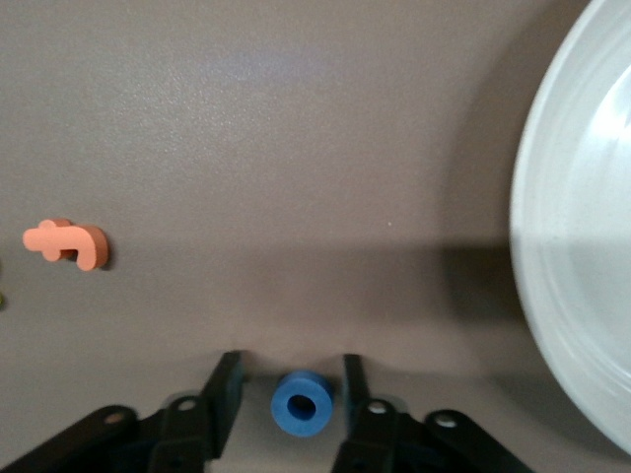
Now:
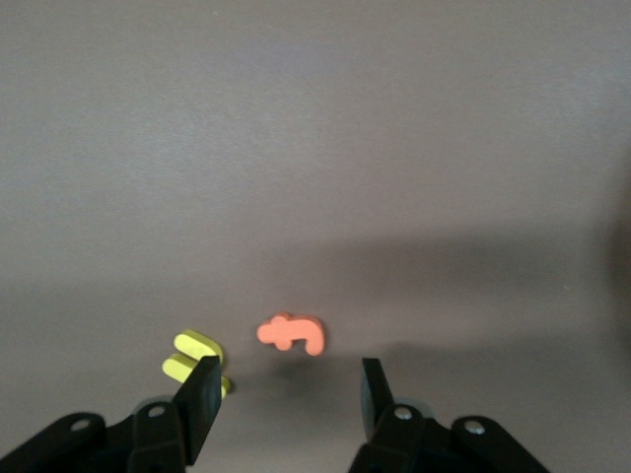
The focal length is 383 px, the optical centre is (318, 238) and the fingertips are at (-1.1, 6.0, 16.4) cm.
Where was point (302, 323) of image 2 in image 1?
[75, 232]
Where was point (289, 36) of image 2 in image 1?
out of view
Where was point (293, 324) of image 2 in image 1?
[64, 231]
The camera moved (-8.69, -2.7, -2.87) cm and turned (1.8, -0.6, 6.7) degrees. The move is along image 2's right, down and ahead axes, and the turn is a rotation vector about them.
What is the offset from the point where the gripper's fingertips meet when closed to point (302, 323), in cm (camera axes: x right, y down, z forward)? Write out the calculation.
Match in image 1: (75, 232)
Lens distortion: small
Corrected for the turn = (75, 232) rotated by (-1.8, 0.6, -6.7) degrees = (82, 272)
Parallax in x = 82 − 302 = -220 px
Pixels from centre = 82 − 318 = -236 px
Depth = (focal length × move right − pixels from centre × move ahead) ÷ parallax = (383 × (-8.69) − (-236) × (-2.87)) ÷ (-220) = (-3328.27 − 677.32) ÷ (-220) = -4005.59 ÷ (-220) = 18.2 cm
Right of the camera = (x − centre x) × depth ÷ focal length = (302 − 318) × 18.2 ÷ 383 = -0.8 cm
Down from the camera = (y − centre y) × depth ÷ focal length = (323 − 238) × 18.2 ÷ 383 = 4.0 cm
From the fingertips = (right, down, depth) − fingertips = (-0.8, 4.0, 18.2) − (-1.1, 6.0, 16.4) = (0.3, -2.0, 1.8) cm
Between the fingers? no
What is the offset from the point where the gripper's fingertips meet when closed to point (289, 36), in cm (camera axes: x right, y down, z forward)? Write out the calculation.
Match in image 1: out of view, so can't triangulate
Depth by eye ≈ 17.5 cm
Right of the camera = (x − centre x) × depth ÷ focal length = (289 − 318) × 17.5 ÷ 383 = -1.3 cm
Down from the camera = (y − centre y) × depth ÷ focal length = (36 − 238) × 17.5 ÷ 383 = -9.2 cm
From the fingertips = (right, down, depth) − fingertips = (-1.3, -9.2, 17.5) − (-1.1, 6.0, 16.4) = (-0.2, -15.2, 1.1) cm
Between the fingers? no
